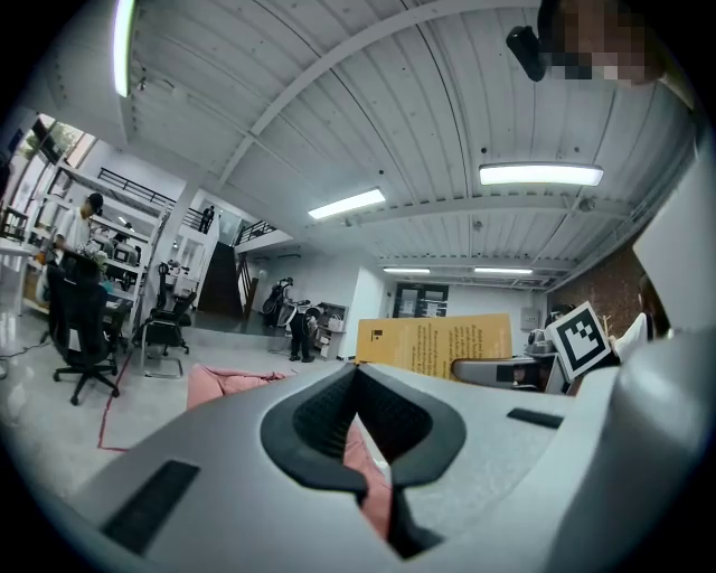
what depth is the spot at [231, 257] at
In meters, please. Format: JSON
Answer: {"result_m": 4.614}
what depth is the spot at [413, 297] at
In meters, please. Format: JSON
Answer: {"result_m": 5.112}
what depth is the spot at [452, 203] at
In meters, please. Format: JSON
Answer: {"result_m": 2.002}
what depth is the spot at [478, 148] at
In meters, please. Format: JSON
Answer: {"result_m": 1.173}
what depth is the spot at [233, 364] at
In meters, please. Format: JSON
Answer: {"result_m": 2.059}
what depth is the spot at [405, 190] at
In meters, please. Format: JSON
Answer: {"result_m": 2.070}
